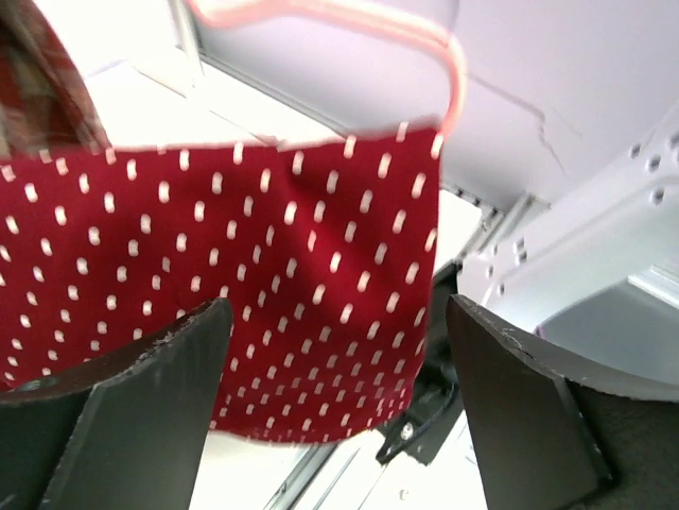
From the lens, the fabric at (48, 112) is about 36.7 cm away.
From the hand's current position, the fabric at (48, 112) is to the left.
